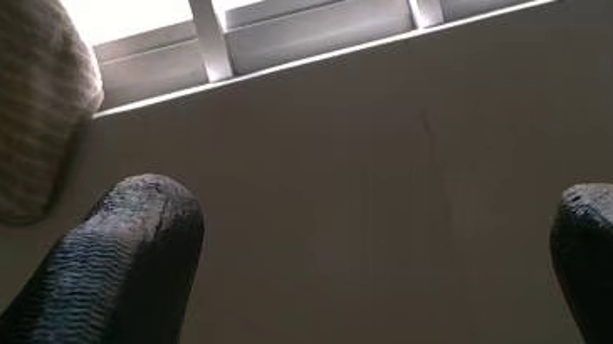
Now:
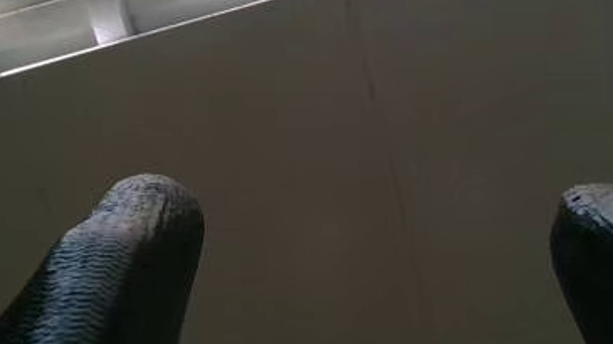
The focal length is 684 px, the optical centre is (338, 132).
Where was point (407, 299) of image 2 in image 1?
[449, 291]
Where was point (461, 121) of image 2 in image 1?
[495, 149]
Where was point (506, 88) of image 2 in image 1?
[532, 123]
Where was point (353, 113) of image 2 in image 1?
[411, 140]
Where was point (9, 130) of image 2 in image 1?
[146, 146]
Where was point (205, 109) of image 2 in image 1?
[296, 135]
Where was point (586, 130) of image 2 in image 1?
[597, 158]
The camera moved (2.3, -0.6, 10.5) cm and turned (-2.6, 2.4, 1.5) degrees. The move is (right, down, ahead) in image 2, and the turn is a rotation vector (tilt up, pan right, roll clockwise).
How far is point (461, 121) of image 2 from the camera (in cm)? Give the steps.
Match in image 1: (495, 149)
Lens distortion: small
Without the rotation = (495, 149) rotated by (2.6, -2.4, -1.5) degrees = (465, 114)
Disparity in y = 114 - 121 = -7 px, too small to triangulate
Depth ~ 38.5 cm
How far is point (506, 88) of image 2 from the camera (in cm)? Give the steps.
Match in image 1: (532, 123)
Lens distortion: small
Without the rotation = (532, 123) rotated by (2.6, -2.4, -1.5) degrees = (501, 88)
Disparity in x = 501 - 506 = -5 px, too small to triangulate
Depth ~ 38.4 cm
